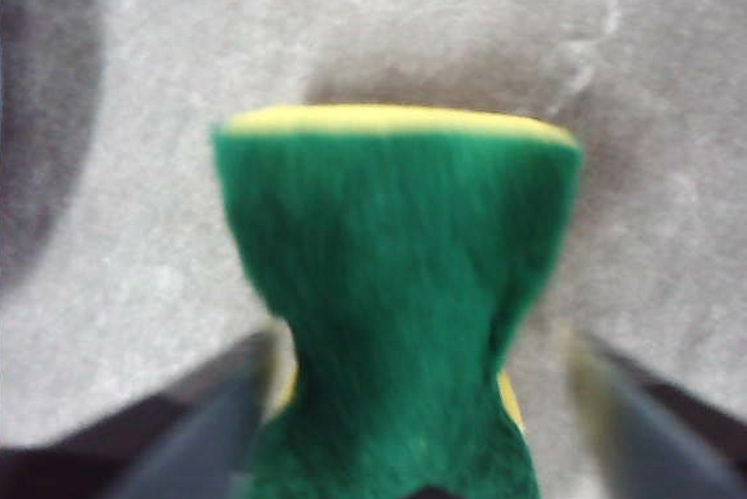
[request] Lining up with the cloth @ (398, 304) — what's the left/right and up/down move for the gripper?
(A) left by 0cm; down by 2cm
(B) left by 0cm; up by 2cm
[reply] B
